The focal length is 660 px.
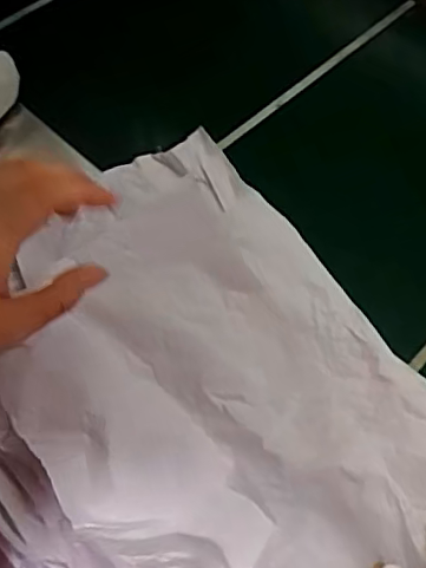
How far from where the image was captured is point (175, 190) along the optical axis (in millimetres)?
448

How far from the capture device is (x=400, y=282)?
1.22 m

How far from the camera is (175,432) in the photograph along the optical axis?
40.3 centimetres

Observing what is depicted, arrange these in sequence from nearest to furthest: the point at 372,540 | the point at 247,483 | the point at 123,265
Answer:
the point at 372,540 → the point at 247,483 → the point at 123,265

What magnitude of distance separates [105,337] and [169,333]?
0.131 feet

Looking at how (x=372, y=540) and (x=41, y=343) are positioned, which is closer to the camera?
(x=372, y=540)

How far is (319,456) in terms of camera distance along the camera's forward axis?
37.4 cm

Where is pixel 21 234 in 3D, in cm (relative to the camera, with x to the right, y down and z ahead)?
(-8.9, -2.2, 31.5)

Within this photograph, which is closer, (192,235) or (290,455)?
(290,455)

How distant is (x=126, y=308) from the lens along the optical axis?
16.73 inches

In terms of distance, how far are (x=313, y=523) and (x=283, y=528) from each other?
18 millimetres

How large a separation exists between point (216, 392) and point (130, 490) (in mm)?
78

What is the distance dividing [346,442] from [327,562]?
2.62 inches

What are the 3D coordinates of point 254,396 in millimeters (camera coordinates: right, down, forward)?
(26, 69, 404)

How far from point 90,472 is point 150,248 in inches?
5.73

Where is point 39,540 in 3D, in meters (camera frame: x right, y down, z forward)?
(-0.104, 0.155, 0.396)

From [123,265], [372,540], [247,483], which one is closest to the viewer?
[372,540]

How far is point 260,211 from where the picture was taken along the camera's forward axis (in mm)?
459

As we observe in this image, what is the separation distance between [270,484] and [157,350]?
0.358 feet

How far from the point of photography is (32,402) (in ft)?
1.32

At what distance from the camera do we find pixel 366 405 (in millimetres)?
389

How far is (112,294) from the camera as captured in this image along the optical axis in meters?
0.43

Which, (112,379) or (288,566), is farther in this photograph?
(112,379)
